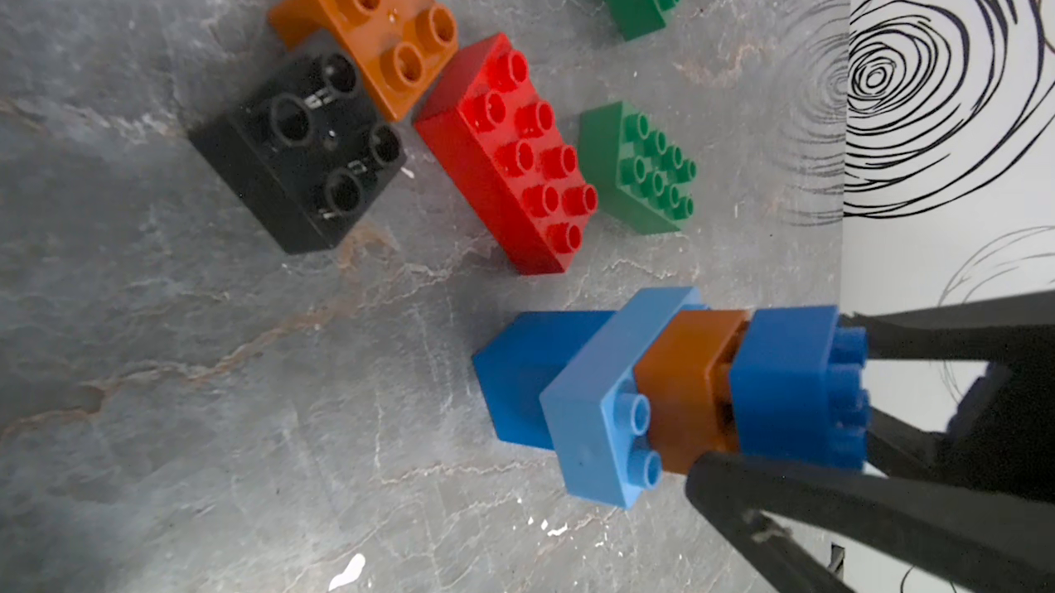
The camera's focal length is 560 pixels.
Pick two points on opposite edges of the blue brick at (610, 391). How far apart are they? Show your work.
Real size: about 5.9 cm
Endpoints: (584, 498), (634, 295)
Size in the image = sqrt((634 - 584)^2 + (498 - 295)^2) = 209 px
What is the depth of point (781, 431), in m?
0.13
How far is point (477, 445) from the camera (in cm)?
18.5
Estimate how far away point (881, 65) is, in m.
0.63
